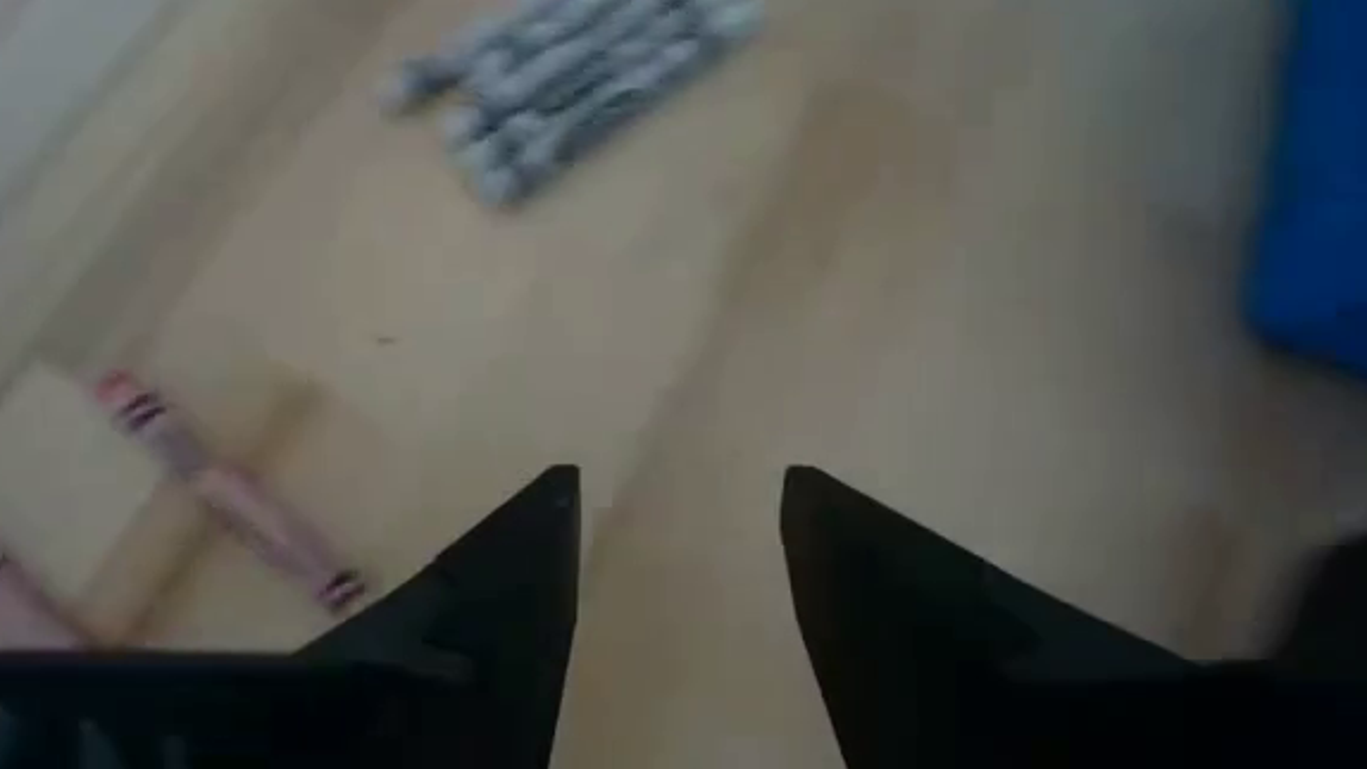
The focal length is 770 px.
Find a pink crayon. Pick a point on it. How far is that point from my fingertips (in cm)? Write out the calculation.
Where the fingertips would meet: at (688, 505), depth: about 11.0 cm
Pink crayon: at (256, 517), depth: about 17.1 cm
Forward = object depth - fingertip depth = 17.1 - 11.0 = 6.1 cm
Right of the fingertips: about -9.1 cm
Down from the fingertips: about 1.4 cm
Straight-line distance = sqrt(forward^2 + right^2 + down^2) = sqrt(6.1^2 + (-9.1)^2 + 1.4^2) = 11.0 cm
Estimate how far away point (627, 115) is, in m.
0.20
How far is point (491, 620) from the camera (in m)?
0.06
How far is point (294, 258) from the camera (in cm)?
18.6
